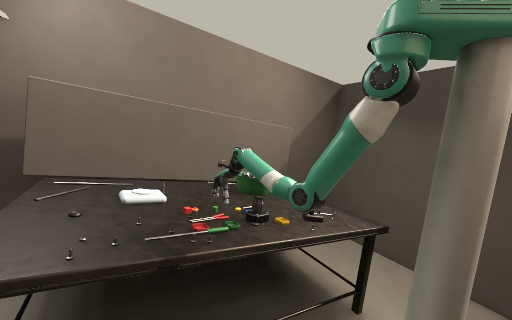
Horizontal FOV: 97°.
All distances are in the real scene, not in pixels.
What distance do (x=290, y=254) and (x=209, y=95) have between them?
2.010 m

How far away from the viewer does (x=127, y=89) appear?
2.126 metres

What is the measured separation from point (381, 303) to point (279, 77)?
2.637 metres

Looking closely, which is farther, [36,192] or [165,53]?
[165,53]

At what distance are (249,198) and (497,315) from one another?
7.882 ft

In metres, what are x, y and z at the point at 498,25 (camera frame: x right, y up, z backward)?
(0.517, 0.287, -0.484)

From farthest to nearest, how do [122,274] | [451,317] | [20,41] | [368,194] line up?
[368,194] > [20,41] > [122,274] > [451,317]

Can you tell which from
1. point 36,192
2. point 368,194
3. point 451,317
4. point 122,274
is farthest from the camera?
point 368,194

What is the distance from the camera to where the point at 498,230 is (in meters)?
2.048

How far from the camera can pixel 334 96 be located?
3.550 metres

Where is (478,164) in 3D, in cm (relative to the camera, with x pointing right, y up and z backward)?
(52.1, -1.1, -53.3)

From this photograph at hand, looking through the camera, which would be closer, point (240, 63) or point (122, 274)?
point (122, 274)

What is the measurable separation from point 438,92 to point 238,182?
241.6cm

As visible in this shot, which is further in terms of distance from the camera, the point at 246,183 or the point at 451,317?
the point at 246,183

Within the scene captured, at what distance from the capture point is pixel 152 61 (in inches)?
86.63

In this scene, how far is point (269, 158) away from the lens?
281.6 cm

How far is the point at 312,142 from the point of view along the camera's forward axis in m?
3.443

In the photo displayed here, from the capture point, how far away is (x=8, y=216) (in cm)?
102.1

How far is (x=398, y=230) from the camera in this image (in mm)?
2753

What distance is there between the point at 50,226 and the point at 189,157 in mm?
1373

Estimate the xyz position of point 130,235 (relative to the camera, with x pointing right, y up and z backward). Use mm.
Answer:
(-554, -333, -1004)

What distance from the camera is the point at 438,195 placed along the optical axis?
1.926 ft

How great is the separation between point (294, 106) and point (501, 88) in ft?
8.918
